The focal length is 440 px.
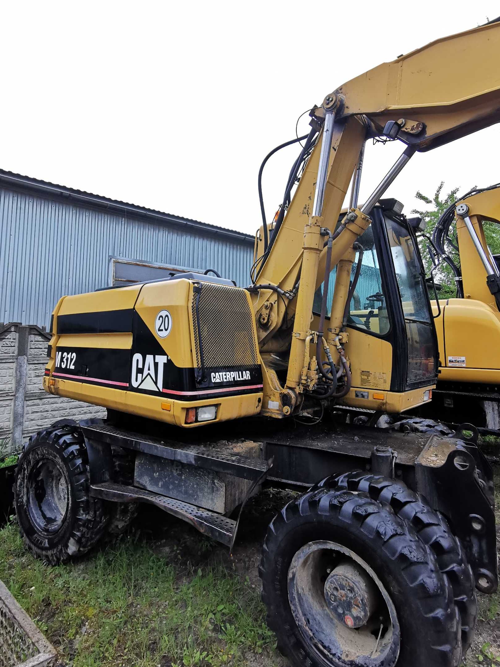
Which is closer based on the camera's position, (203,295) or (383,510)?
(383,510)

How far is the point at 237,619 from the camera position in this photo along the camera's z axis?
9.50 feet

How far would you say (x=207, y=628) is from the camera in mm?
2819

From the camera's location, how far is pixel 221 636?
9.04 ft

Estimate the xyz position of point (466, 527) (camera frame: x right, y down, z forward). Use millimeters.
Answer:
(1232, 1092, 2556)

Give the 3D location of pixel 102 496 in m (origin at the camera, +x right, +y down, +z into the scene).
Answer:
(-1.11, 1.22, 3.43)

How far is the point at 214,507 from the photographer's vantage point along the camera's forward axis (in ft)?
9.70

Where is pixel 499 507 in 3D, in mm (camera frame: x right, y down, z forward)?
(2580, 1791, 4640)

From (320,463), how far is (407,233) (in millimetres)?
2283

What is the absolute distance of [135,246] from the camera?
31.9 feet

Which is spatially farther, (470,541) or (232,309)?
(232,309)

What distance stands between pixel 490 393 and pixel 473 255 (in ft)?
5.80

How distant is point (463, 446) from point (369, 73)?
2774 millimetres

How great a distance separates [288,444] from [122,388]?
52.4 inches

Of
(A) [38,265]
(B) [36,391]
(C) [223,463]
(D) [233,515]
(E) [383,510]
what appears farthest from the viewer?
(A) [38,265]

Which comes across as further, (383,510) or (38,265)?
(38,265)

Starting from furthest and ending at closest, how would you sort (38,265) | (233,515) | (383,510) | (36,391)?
1. (38,265)
2. (36,391)
3. (233,515)
4. (383,510)

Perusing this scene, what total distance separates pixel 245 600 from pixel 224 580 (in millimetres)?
264

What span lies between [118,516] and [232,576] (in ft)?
3.47

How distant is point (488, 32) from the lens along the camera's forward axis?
2585 millimetres

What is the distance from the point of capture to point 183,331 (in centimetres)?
294

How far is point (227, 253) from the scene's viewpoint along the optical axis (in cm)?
1167

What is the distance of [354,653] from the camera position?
234 cm
